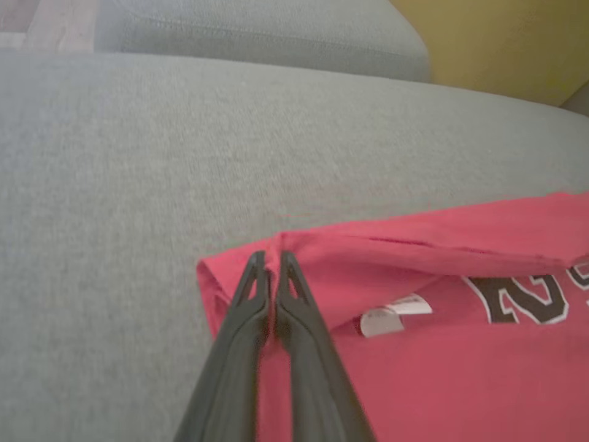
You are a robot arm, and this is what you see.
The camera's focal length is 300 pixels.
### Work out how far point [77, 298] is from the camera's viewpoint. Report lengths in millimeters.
About 118 mm from the camera.

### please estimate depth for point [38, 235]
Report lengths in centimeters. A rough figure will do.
13 cm.

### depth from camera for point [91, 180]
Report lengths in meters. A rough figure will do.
It's 0.15 m away.

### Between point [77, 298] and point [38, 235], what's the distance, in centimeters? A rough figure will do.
Around 4 cm, point to point.

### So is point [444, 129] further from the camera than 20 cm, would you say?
Yes

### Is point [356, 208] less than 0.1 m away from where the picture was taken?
No

